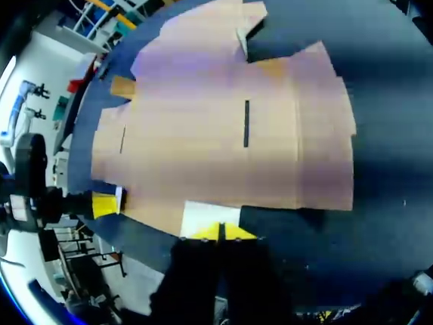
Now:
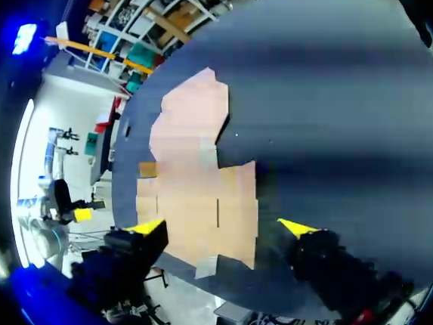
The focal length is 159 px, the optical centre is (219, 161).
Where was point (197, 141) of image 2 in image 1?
[212, 43]
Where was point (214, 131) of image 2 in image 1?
[242, 32]
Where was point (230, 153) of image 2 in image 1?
[267, 50]
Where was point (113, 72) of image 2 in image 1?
[99, 39]
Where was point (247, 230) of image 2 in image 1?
[312, 143]
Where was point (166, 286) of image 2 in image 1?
[125, 275]
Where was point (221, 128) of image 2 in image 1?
[252, 29]
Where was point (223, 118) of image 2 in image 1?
[255, 22]
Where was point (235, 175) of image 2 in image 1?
[280, 67]
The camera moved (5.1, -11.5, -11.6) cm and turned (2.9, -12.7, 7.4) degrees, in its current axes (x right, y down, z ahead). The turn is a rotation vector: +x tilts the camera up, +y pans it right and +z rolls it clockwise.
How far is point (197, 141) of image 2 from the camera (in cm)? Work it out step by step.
Match in image 1: (212, 43)
Lens distortion: too large to triangulate
Depth by eye ≈ 29.5 cm
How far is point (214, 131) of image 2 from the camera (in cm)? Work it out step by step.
Match in image 1: (242, 32)
Lens distortion: too large to triangulate
Depth by eye ≈ 27.0 cm
